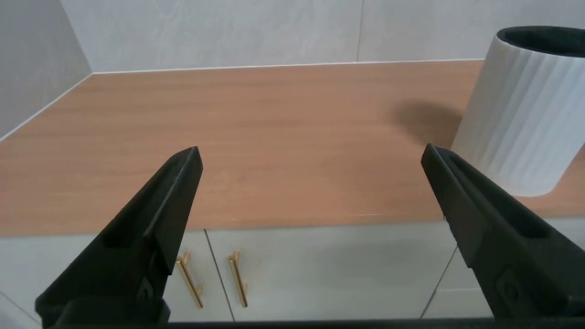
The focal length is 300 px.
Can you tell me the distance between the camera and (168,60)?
2.764 ft

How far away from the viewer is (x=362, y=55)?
2.824 ft

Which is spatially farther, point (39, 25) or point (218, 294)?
point (39, 25)

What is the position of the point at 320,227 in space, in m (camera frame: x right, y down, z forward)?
(0.039, 0.083, 0.405)

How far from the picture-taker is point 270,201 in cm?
42.5

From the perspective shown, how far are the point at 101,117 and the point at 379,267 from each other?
649 mm

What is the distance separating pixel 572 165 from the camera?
0.48 meters

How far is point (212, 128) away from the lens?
59.0 centimetres

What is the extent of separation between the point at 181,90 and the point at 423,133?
22.69 inches

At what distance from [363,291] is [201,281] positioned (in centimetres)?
30.1

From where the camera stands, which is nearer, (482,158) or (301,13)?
(482,158)

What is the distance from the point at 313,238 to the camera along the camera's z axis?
426mm

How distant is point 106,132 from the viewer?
0.59m

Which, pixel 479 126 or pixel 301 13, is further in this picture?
pixel 301 13

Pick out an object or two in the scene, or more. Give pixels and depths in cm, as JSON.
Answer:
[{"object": "block", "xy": [526, 110], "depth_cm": 35.6}]

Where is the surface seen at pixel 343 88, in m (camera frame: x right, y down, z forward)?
(0.128, -0.196, 0.735)

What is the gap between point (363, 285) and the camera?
54.3 cm

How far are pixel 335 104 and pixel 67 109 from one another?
24.51 inches
